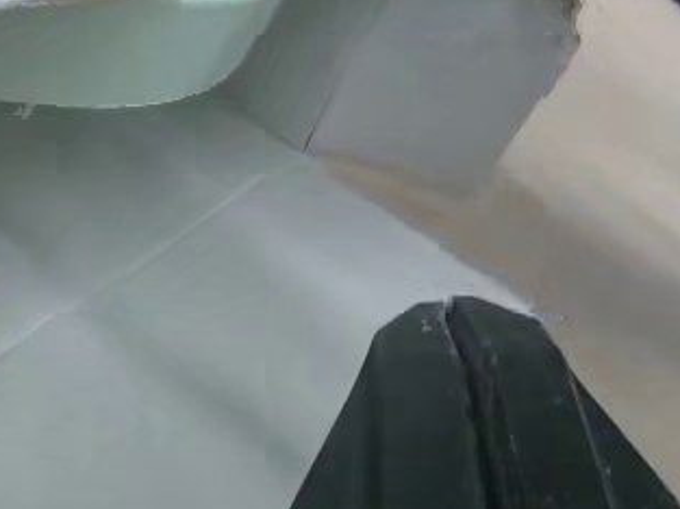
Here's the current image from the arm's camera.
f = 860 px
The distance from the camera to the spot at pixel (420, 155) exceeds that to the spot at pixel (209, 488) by 4.8 inches.
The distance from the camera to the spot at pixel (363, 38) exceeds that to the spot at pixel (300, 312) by 1.4 inches.
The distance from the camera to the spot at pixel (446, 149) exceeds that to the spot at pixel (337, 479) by 8.8 inches.
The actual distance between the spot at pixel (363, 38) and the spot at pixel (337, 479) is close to 7.9 inches.
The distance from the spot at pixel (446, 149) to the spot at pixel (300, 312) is 4.0 inches.
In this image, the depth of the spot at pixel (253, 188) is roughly 9.6 inches.
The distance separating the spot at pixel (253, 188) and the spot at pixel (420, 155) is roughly 2.8 inches.
